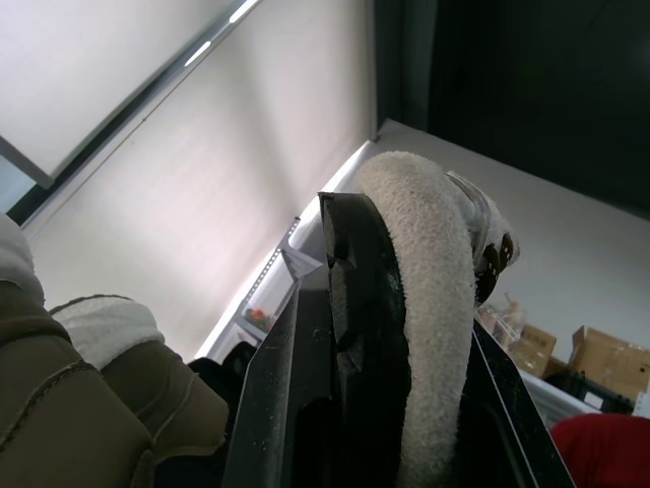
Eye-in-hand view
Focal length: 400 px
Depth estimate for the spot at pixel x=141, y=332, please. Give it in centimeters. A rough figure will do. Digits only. 23
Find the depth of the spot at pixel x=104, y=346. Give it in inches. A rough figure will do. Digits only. 8
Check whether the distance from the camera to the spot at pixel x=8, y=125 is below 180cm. Yes.
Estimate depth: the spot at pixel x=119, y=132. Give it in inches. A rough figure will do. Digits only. 42
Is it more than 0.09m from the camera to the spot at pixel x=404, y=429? No.
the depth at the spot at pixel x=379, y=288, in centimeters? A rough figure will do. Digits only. 6
